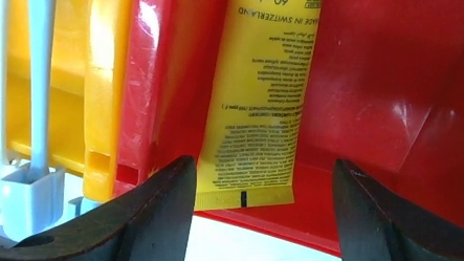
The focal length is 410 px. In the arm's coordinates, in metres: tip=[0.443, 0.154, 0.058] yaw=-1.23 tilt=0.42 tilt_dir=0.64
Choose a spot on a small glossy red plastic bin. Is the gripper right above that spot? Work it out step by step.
Small glossy red plastic bin: at (459, 75)
Going straight down, the gripper lands at: (267, 146)
Error right in the picture ≈ 0.075 m
Error up in the picture ≈ 0.023 m
Picture right, in the arm's axes = (cos(yaw), sin(yaw)) = (cos(-1.23), sin(-1.23)) = (0.334, -0.942)
Picture up, in the arm's axes = (-sin(yaw), cos(yaw)) = (0.942, 0.334)
Move = error right × picture right + error up × picture up = 0.075 × (0.334, -0.942) + 0.023 × (0.942, 0.334) = (0.047, -0.063) m
New position = tip + move = (0.443, 0.154) + (0.047, -0.063) = (0.490, 0.091) m
Length of the move = √(0.047² + (-0.063)²) = 0.079 m
Lined up (within 0.02 m)? 0.079 ≥ 0.02, so no
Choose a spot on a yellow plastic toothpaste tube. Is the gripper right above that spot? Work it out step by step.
Yellow plastic toothpaste tube: at (247, 156)
Going straight down, the gripper lands at: (267, 146)
Error right in the picture ≈ -0.008 m
Error up in the picture ≈ -0.004 m
Picture right, in the arm's axes = (cos(yaw), sin(yaw)) = (cos(-1.23), sin(-1.23)) = (0.334, -0.942)
Picture up, in the arm's axes = (-sin(yaw), cos(yaw)) = (0.942, 0.334)
Move = error right × picture right + error up × picture up = -0.008 × (0.334, -0.942) + (-0.004) × (0.942, 0.334) = (-0.006, 0.006) m
New position = tip + move = (0.443, 0.154) + (-0.006, 0.006) = (0.437, 0.160) m
Length of the move = √((-0.006)² + 0.006²) = 0.008 m
Lined up (within 0.02 m)? 0.008 < 0.02, so yes
